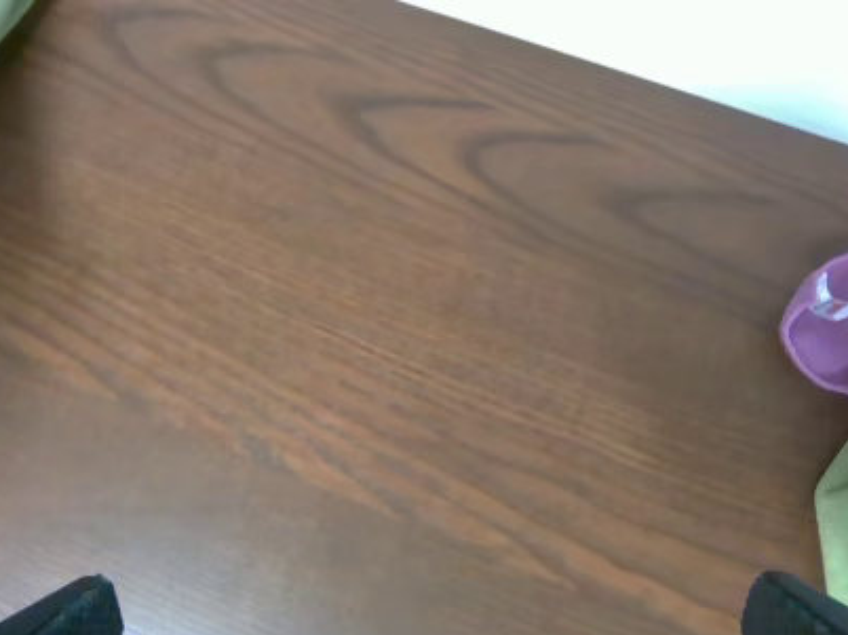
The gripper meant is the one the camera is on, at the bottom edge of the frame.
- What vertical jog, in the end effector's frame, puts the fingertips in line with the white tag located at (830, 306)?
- Down by 6.2 cm
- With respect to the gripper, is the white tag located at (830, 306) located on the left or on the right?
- Right
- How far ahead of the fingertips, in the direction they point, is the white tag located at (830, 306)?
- 32.2 cm
